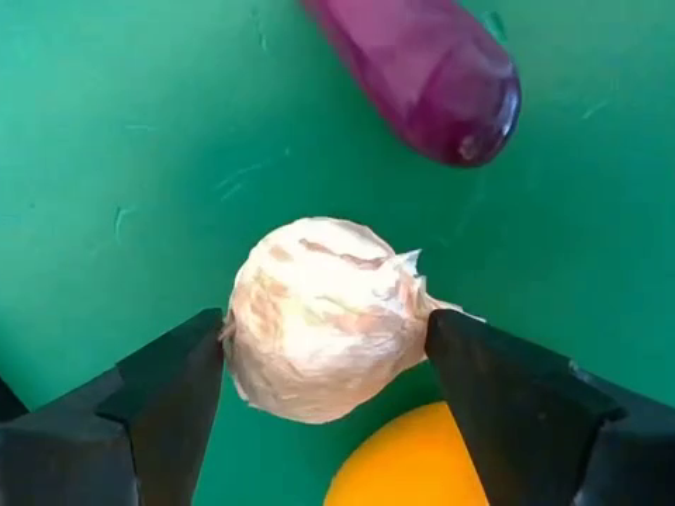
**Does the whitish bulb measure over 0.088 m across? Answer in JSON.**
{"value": false}

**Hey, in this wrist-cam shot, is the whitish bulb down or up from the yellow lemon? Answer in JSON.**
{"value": "up"}

